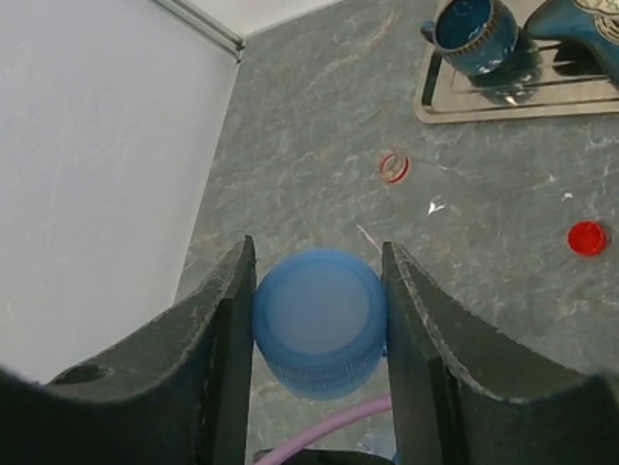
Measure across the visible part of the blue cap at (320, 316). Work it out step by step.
Actual size: about 3.3 cm
Endpoints: (320, 250), (320, 398)
Size in pixels = 398 - 250 = 148 px
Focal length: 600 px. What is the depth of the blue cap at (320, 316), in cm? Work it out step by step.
Depth = focal length * actual size / size in pixels = 600 * 3.3 / 148 = 13.4 cm
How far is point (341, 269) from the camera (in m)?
0.14
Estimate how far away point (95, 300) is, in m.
0.90
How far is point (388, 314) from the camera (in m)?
0.13
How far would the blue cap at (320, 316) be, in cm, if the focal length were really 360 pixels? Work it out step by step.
Depth = focal length * actual size / size in pixels = 360 * 3.3 / 148 = 8.0 cm
